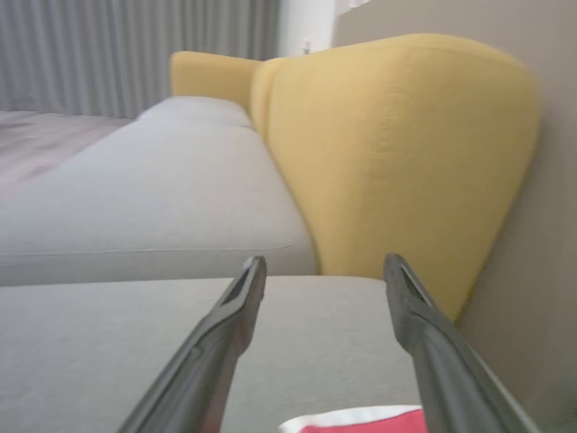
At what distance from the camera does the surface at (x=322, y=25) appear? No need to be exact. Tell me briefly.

About 168 cm from the camera.

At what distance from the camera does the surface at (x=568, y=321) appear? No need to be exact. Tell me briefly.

About 39 cm from the camera.

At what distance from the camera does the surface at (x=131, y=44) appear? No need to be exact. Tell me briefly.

About 307 cm from the camera.

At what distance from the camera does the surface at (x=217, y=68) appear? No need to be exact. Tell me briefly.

About 246 cm from the camera.

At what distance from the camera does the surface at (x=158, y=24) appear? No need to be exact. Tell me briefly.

About 304 cm from the camera.

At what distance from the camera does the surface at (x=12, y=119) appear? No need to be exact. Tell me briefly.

About 275 cm from the camera.

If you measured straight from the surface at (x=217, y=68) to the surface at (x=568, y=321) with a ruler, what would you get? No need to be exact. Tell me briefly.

approx 263 cm

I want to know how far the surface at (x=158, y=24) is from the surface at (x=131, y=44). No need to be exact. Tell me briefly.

roughly 32 cm

